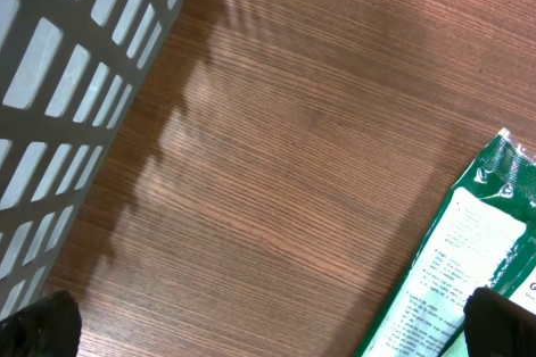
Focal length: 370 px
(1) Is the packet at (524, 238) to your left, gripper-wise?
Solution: no
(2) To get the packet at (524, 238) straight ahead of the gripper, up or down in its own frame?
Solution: Move down.
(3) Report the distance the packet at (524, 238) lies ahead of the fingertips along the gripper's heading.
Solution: Roughly 133 mm ahead of the tips.
